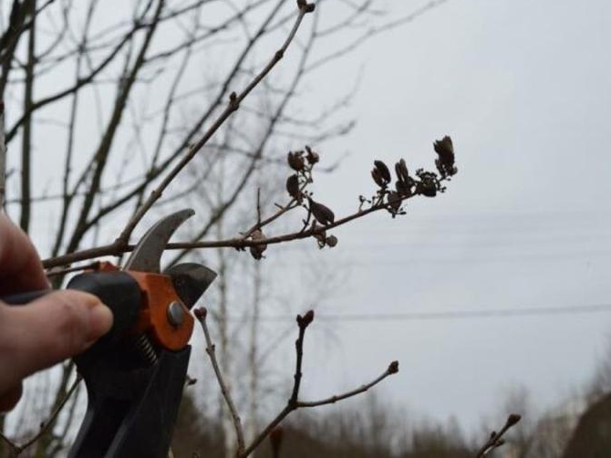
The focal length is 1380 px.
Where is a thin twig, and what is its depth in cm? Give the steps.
Location: (225, 242)
Opposite edges: (45, 264), (414, 195)
Apparent size = √((414 - 45)² + (264 - 195)²) = 375 px
Physical size ≈ 19.6 cm
Distance = focal length × physical size / apparent size = 1380 × 19.6 / 375 = 72.1 cm
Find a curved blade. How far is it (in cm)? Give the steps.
Location: (156, 243)
Opposite edges: (132, 270), (184, 209)
Apparent size = √((184 - 132)² + (270 - 209)²) = 80 px
Physical size ≈ 3.5 cm
Distance = focal length × physical size / apparent size = 1380 × 3.5 / 80 = 60.4 cm
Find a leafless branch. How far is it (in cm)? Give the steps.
Location: (215, 126)
Opposite edges: (117, 244), (314, 4)
Apparent size = √((314 - 117)² + (244 - 4)²) = 310 px
Physical size ≈ 15.9 cm
Distance = focal length × physical size / apparent size = 1380 × 15.9 / 310 = 70.8 cm
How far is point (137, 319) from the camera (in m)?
0.56
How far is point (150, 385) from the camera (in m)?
0.58
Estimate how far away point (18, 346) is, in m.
0.43
